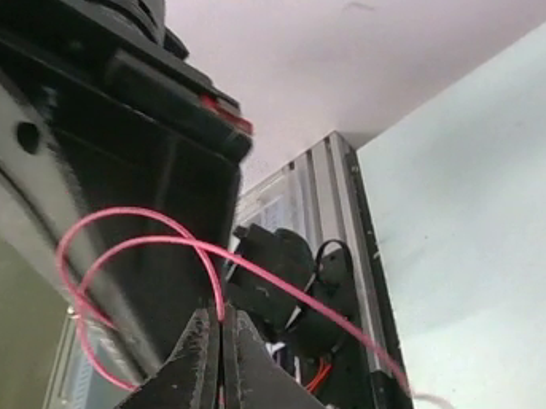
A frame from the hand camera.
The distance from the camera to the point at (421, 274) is 58.4 centimeters.
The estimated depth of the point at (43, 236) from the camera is 16.6 centimeters.
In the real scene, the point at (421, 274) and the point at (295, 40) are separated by 32.7 centimeters, point to point.
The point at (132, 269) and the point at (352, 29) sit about 63.7 centimeters from each other.
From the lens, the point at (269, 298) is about 50.9 centimeters away.
